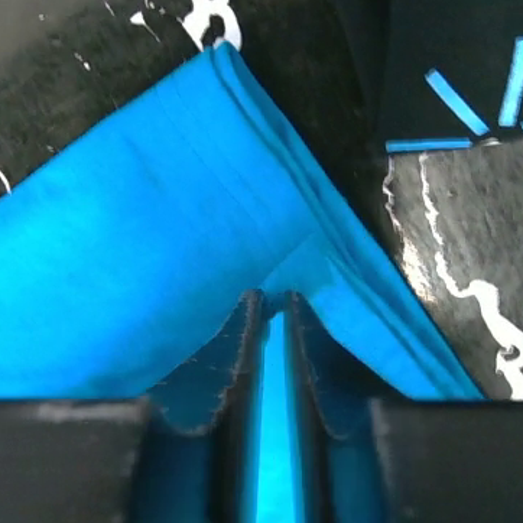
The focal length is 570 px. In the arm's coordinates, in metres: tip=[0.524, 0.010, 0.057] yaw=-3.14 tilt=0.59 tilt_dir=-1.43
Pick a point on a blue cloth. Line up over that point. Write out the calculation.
Blue cloth: pixel (101, 272)
Going straight down, the gripper lands at: (283, 260)
Gap right in the image ≈ -0.060 m
Gap up in the image ≈ -0.006 m
Image right, in the arm's axes = (cos(yaw), sin(yaw)) = (cos(-3.14), sin(-3.14)) = (-1.000, -0.002)
Image up, in the arm's axes = (-sin(yaw), cos(yaw)) = (0.002, -1.000)
Move = gap right * image right + gap up * image up = -0.060 * (-1.000, -0.002) + (-0.006) * (0.002, -1.000) = (0.060, 0.006) m
New position = tip + move = (0.524, 0.010) + (0.060, 0.006) = (0.584, 0.016) m
Length of the move = sqrt(0.060^2 + 0.006^2) = 0.060 m
Lined up to begin with (within 0.02 m)? 0.060 >= 0.02, so no
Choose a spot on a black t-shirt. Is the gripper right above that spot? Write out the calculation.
Black t-shirt: pixel (512, 7)
Going straight down, the gripper lands at: (283, 260)
Gap right in the image ≈ 0.052 m
Gap up in the image ≈ 0.072 m
Image right, in the arm's axes = (cos(yaw), sin(yaw)) = (cos(-3.14), sin(-3.14)) = (-1.000, -0.002)
Image up, in the arm's axes = (-sin(yaw), cos(yaw)) = (0.002, -1.000)
Move = gap right * image right + gap up * image up = 0.052 * (-1.000, -0.002) + 0.072 * (0.002, -1.000) = (-0.052, -0.072) m
New position = tip + move = (0.524, 0.010) + (-0.052, -0.072) = (0.472, -0.062) m
Length of the move = sqrt((-0.052)^2 + (-0.072)^2) = 0.089 m
Lined up (within 0.02 m)? 0.089 >= 0.02, so no
